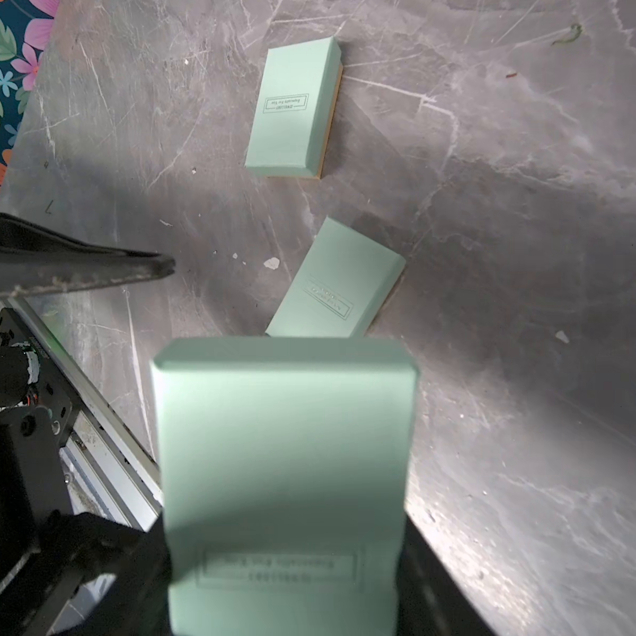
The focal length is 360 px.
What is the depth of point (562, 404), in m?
0.175
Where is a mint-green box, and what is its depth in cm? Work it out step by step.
Pixel: (300, 85)
Endpoints: (258, 97), (332, 113)
Size in pixels = sqrt((332 - 258)**2 + (113 - 97)**2) = 76 px
Real size ~ 5.3 cm
Depth = focal length * real size / size in pixels = 360 * 5.3 / 76 = 25.1 cm
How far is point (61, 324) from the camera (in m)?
0.407
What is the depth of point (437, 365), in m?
0.205
